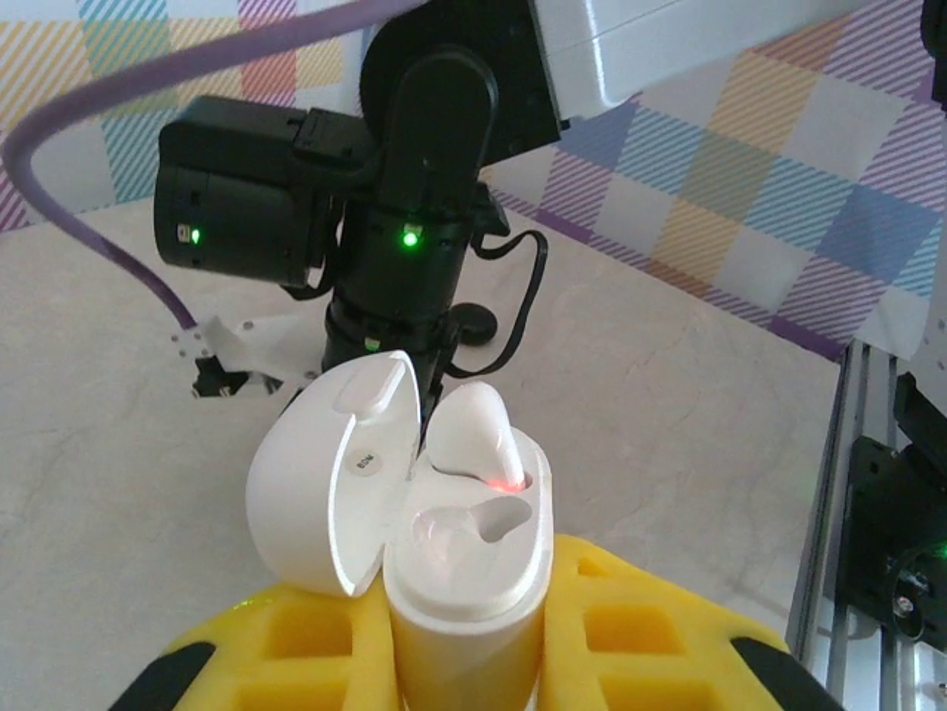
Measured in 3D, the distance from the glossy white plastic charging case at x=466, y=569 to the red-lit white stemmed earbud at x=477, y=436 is two centimetres.
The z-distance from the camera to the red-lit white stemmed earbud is nine centimetres.
